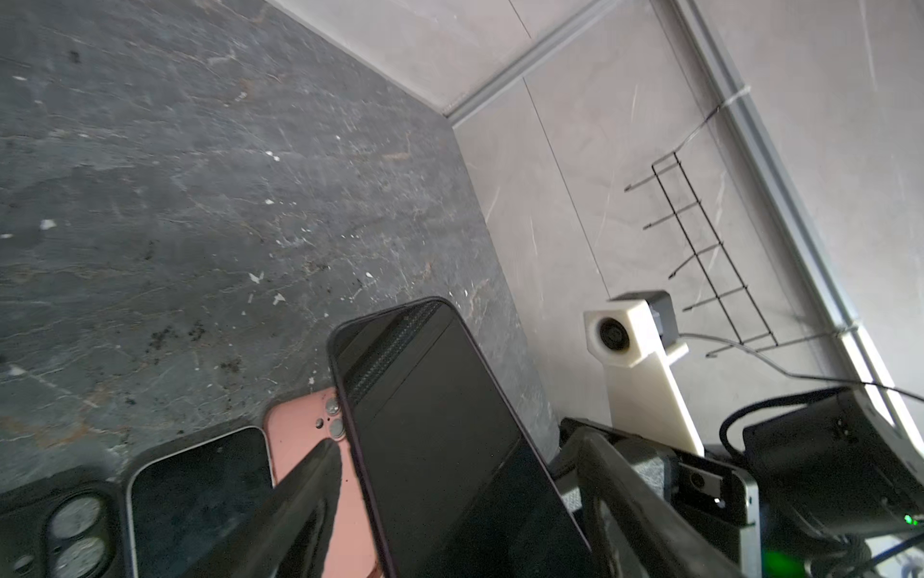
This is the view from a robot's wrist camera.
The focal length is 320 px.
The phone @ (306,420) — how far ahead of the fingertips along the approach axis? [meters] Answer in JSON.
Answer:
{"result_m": 0.121}
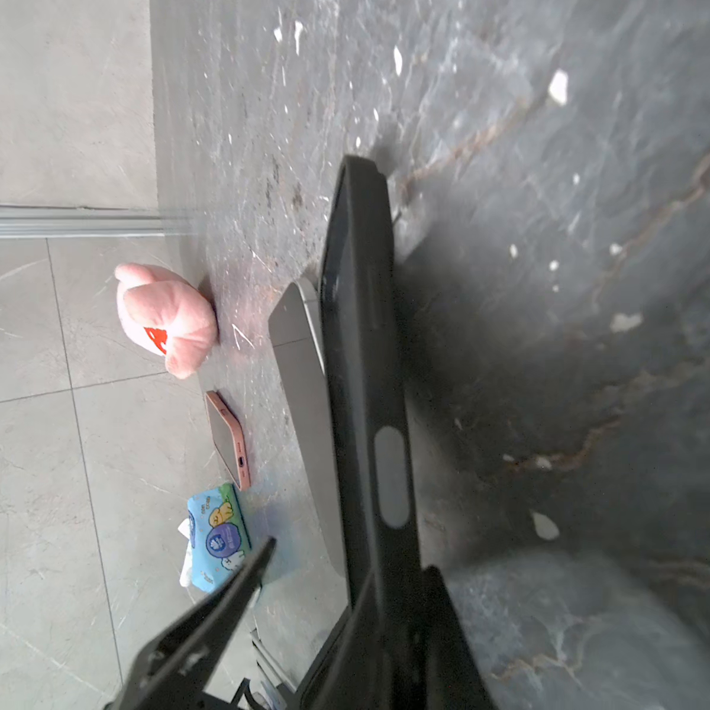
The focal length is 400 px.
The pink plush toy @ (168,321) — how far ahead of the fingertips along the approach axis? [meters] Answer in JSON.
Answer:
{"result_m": 0.296}
